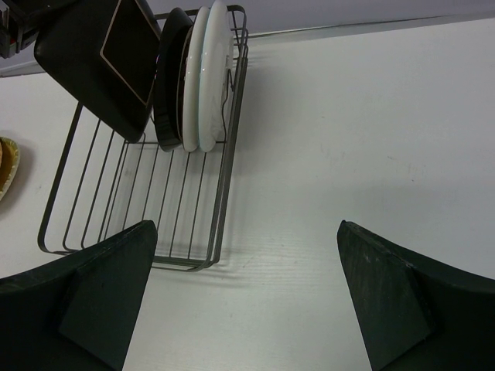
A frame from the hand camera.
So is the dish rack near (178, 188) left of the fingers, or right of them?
Should be left.
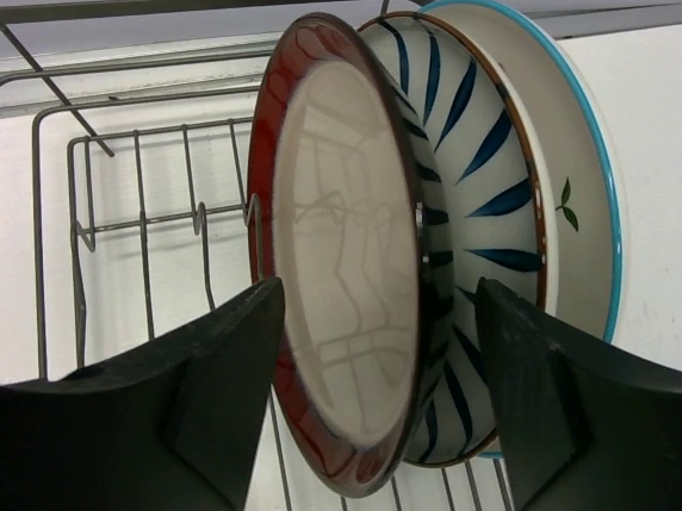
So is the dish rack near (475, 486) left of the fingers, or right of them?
Should be right.
